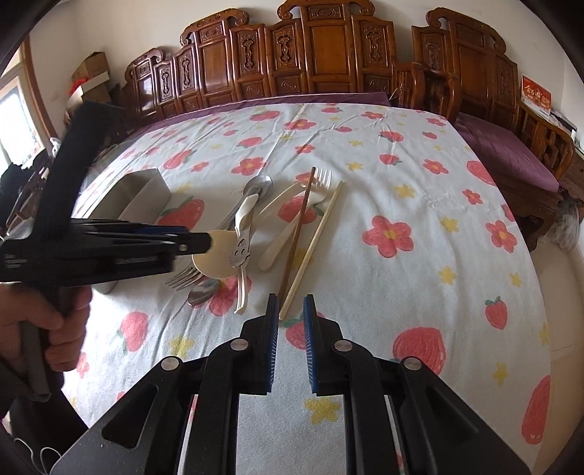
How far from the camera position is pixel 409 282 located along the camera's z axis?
18.4cm

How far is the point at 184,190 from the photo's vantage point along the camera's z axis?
0.336 metres

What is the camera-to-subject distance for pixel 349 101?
0.829 meters

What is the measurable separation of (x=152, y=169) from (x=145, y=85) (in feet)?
5.576

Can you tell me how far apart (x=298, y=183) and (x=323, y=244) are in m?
0.101

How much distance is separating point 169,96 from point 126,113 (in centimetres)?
61.0

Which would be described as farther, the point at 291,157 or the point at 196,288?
the point at 291,157

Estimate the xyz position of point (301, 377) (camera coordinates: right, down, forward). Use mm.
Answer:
(8, 99, 150)

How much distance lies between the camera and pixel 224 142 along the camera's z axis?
17.14 inches

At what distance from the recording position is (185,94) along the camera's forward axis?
1.169 m

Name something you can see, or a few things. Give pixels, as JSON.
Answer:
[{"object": "purple cushioned bench", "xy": [510, 153]}]

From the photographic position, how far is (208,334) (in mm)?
181

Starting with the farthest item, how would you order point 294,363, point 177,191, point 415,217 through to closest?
point 177,191
point 415,217
point 294,363

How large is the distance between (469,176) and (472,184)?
1.00 inches

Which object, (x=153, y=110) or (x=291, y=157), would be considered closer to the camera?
(x=291, y=157)

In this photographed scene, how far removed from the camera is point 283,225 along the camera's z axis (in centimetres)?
25.1

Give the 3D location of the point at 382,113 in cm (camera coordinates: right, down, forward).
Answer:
(22.6, -32.5, 44.9)

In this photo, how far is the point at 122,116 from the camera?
1.303 metres
